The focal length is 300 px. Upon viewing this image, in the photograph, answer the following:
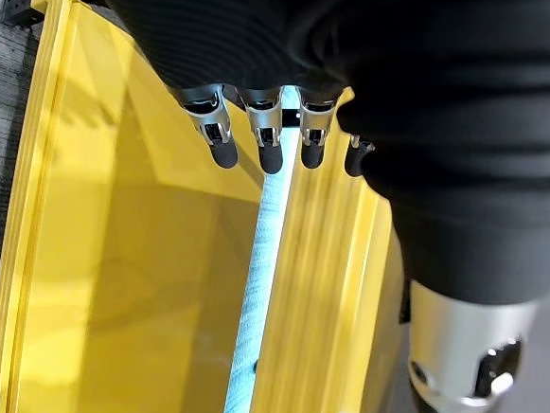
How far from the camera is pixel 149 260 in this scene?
1.405 feet

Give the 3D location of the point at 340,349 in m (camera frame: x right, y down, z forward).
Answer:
(0.029, 0.063, 0.125)

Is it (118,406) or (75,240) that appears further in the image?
(118,406)

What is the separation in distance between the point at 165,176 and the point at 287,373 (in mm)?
367

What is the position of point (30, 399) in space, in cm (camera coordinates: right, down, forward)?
(-26.9, 21.2, 31.8)

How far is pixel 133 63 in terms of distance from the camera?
15.16 inches

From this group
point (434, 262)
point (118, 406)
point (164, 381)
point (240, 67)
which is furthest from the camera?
point (164, 381)

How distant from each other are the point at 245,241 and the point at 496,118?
1.928 feet

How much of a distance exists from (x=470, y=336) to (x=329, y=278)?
0.236 feet

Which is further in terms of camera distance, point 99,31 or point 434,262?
point 99,31

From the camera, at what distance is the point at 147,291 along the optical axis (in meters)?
0.43

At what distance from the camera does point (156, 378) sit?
1.513ft

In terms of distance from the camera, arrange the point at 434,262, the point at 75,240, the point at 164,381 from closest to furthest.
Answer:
the point at 434,262 → the point at 75,240 → the point at 164,381

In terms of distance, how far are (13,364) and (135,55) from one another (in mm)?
371

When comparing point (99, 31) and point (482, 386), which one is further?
point (99, 31)

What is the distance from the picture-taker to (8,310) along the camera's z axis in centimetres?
30.5

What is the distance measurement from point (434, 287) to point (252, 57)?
6.6cm

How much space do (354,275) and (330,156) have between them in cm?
5.6

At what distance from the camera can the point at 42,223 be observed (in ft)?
1.05

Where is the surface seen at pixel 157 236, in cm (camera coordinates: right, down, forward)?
(-17.1, 4.4, 43.7)

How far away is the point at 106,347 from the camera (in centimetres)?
38.7

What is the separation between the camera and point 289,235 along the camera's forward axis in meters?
0.14

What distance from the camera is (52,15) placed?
13.06 inches
